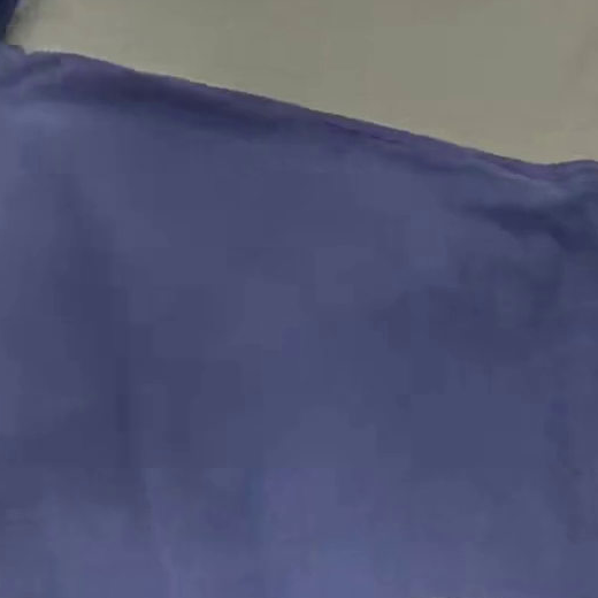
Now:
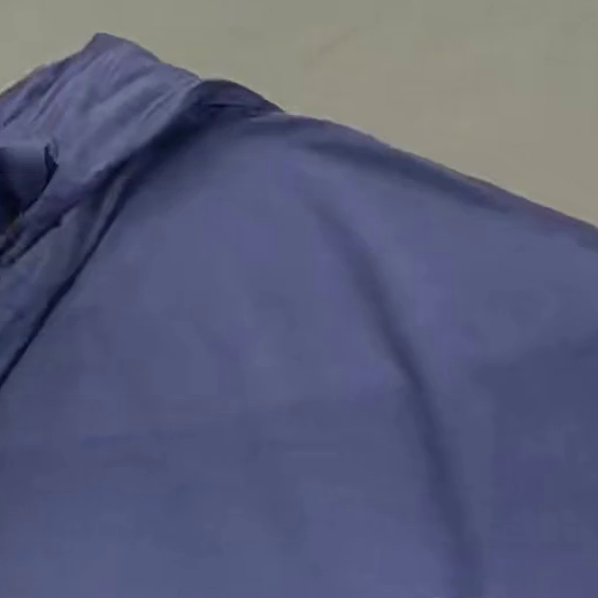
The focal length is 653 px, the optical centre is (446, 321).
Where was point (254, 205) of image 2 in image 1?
out of view
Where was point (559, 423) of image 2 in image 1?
[341, 431]
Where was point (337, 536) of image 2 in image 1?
out of view
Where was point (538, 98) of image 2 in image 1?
out of view
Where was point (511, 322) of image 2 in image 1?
[274, 284]
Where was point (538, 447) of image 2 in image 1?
[310, 472]
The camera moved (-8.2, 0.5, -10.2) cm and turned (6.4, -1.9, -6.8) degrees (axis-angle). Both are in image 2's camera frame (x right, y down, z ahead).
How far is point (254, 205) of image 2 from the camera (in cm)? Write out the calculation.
In image 1: out of view, so can't triangulate
Estimated depth: about 35.2 cm
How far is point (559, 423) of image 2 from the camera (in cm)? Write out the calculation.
In image 1: (341, 431)
Lens distortion: small
With the camera's turn undone = (341, 431) rotated by (-6.4, 1.9, 6.8) degrees = (344, 494)
Parallax in x = 344 - 559 = -215 px
Pixels from centre = 344 - 446 = -102 px
Depth = (focal length * move right - pixels from centre * move ahead) / parallax = (653 * (-8.2) - (-102) * (-10.2)) / (-215) = (-5354.6 - 1040.4) / (-215) = -6395 / (-215) = 29.7 cm
